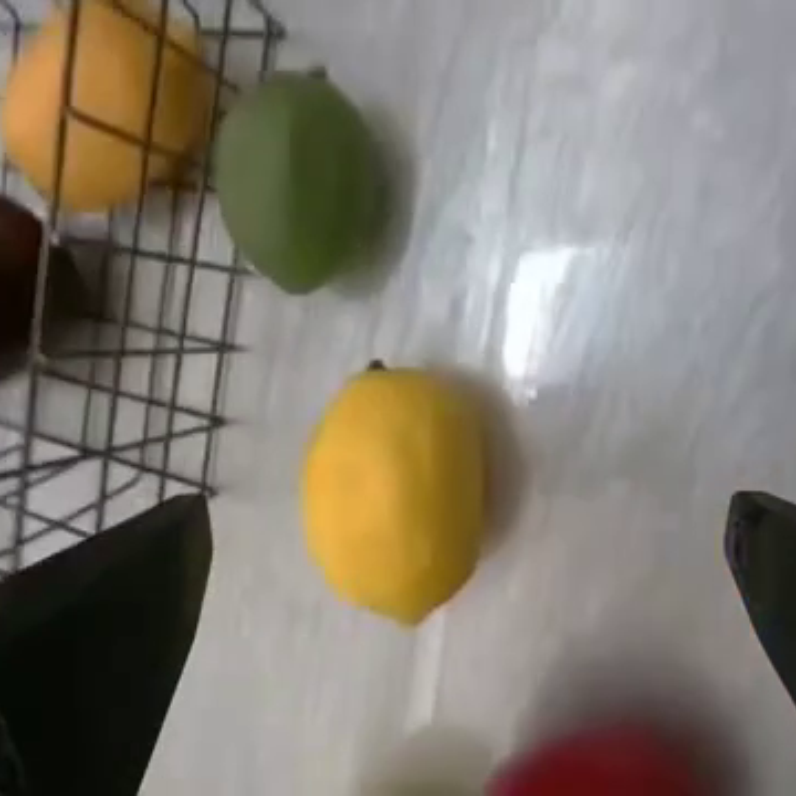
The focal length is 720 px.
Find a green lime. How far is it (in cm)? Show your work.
Pixel: (297, 180)
Opposite edges: (268, 75), (337, 282)
Size in the image = √((337 − 268)² + (282 − 75)²) = 218 px
True size ≈ 5.6 cm
Distance = focal length × true size / size in the image = 720 × 5.6 / 218 = 18.5 cm
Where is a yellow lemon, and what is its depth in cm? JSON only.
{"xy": [394, 491], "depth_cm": 17.1}
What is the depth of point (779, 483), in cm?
18.5
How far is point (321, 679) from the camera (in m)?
0.240
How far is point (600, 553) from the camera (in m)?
0.203
